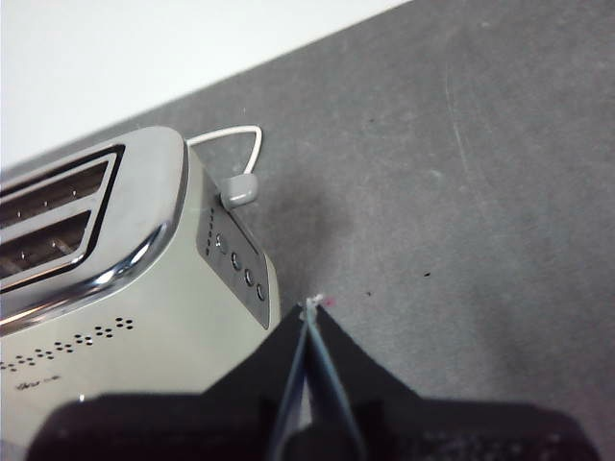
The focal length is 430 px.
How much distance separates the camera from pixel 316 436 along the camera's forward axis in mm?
74

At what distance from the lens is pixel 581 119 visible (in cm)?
41.9

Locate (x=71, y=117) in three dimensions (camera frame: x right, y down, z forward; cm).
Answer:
(-43.9, -20.1, 78.5)

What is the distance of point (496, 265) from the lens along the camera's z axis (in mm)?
351

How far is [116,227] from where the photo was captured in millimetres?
245

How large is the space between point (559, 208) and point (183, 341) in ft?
1.030

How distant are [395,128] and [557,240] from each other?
0.750ft

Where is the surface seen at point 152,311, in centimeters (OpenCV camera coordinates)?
(-9.2, 4.6, 24.4)

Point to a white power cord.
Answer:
(256, 148)

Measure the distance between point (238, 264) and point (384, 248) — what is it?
0.150 m

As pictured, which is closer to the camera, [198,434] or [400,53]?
[198,434]

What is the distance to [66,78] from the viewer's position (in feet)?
2.409

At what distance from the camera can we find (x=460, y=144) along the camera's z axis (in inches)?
17.85

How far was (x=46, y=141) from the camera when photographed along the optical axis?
814mm

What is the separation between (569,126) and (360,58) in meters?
0.323

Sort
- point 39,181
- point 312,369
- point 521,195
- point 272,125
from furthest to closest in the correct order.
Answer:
point 272,125, point 521,195, point 39,181, point 312,369

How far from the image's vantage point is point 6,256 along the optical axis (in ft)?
0.944
